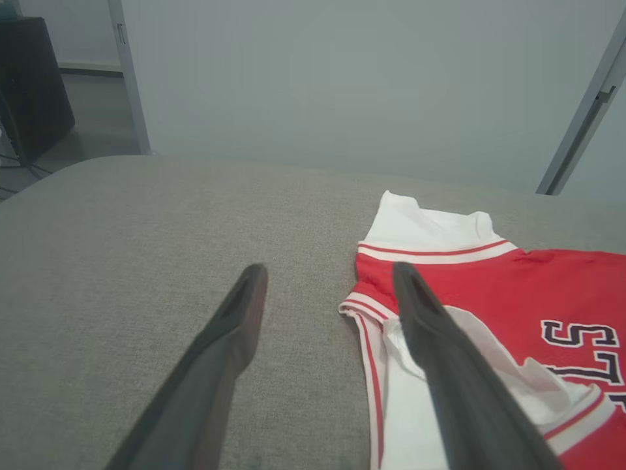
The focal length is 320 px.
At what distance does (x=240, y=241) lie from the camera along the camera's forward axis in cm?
30.7

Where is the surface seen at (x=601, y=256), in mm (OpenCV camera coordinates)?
(297, 22, 300)

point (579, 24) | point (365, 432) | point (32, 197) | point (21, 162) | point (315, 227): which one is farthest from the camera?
point (21, 162)

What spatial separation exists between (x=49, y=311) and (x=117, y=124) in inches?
83.61

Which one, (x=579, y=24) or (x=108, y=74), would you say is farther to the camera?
(x=108, y=74)

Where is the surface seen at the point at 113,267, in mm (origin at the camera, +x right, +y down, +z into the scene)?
(-164, 27, 274)

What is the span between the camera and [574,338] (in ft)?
0.723

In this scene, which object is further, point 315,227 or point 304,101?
point 304,101

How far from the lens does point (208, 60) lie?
2.187ft

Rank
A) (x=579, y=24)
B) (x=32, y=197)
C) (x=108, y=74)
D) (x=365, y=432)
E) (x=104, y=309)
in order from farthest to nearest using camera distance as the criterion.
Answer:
(x=108, y=74) → (x=579, y=24) → (x=32, y=197) → (x=104, y=309) → (x=365, y=432)

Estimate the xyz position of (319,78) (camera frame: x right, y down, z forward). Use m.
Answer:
(0.016, -0.320, 0.668)

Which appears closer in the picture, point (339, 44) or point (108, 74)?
point (339, 44)

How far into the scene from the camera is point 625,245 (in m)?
0.341

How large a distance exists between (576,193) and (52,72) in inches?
81.01

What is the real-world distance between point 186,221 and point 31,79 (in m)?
1.456

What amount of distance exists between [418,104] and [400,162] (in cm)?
13.2

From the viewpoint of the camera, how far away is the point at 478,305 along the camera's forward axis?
248 millimetres

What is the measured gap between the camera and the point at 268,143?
2.471ft

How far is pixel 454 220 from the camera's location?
348 mm

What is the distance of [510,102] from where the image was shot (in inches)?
25.89

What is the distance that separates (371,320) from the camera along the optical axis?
0.756ft

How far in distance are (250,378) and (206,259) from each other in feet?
0.395

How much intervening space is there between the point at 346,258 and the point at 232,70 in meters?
0.555
